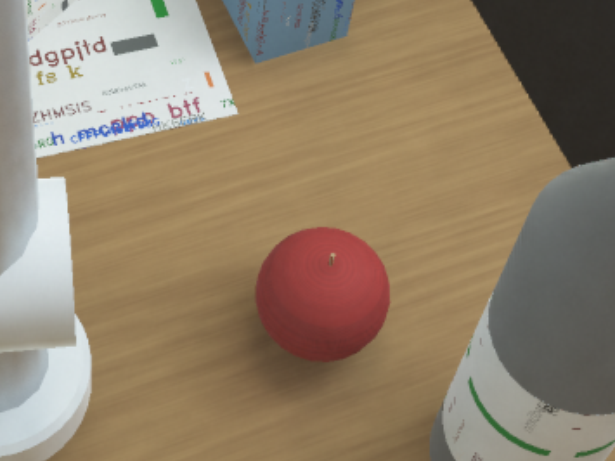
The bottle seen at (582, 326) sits 65.1cm from the camera.
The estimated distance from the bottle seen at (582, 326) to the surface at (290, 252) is 23.2cm.
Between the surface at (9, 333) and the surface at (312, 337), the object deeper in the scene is the surface at (312, 337).
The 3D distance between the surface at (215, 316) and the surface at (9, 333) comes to 19.7cm.
